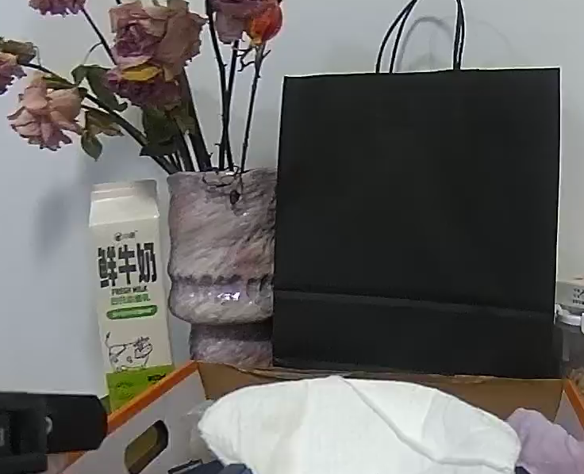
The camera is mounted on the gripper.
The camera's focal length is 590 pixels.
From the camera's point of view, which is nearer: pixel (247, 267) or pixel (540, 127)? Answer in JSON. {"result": "pixel (540, 127)"}
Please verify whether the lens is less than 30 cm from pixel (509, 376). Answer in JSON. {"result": false}
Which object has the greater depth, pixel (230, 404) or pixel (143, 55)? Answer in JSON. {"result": "pixel (143, 55)"}
